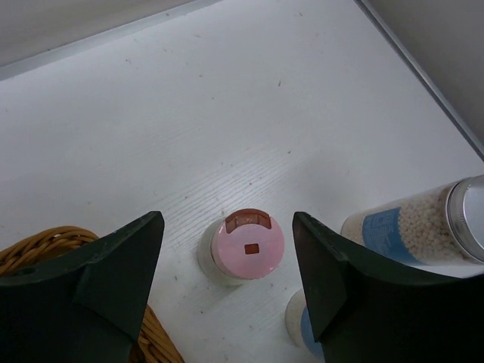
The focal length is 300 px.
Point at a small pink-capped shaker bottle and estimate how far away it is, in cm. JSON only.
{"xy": [240, 249], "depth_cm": 19.3}
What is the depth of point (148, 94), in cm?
32.7
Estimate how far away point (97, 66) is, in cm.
32.6
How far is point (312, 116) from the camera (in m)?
0.359
